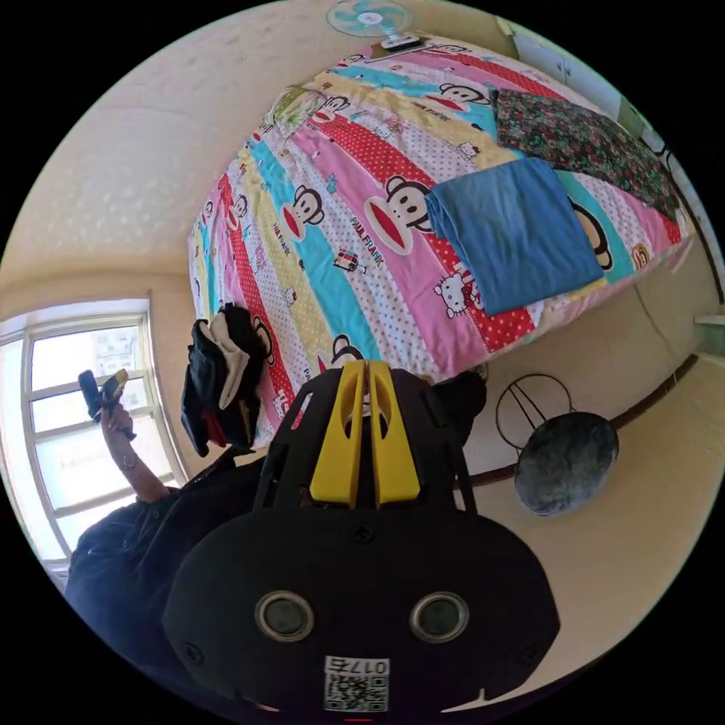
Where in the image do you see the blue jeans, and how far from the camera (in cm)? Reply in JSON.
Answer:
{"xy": [516, 231], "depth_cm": 26.7}

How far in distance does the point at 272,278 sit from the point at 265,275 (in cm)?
4.4

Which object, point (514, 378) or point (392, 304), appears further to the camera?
point (514, 378)

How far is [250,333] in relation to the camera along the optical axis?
2.222 ft

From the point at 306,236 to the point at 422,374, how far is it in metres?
0.493

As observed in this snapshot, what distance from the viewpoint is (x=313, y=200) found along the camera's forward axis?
49.5cm

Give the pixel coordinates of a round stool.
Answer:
(566,460)

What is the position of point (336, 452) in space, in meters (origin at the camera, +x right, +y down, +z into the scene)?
(-0.009, 0.029, 0.071)

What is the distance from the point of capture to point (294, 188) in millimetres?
520

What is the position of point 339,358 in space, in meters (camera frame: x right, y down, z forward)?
(-0.055, -0.031, 0.513)

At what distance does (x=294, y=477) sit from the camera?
0.062 meters

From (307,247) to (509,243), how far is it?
497mm

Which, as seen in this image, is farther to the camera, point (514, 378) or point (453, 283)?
point (514, 378)

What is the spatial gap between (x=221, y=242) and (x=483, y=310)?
1.138m

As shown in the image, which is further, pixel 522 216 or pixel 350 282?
pixel 350 282

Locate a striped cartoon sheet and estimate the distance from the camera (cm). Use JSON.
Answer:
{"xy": [340, 226], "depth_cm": 46.8}

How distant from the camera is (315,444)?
73mm

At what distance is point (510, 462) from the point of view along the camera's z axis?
2.835ft

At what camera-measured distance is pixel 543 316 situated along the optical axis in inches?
11.06

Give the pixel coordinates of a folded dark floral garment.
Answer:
(582,143)

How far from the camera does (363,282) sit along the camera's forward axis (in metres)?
0.459
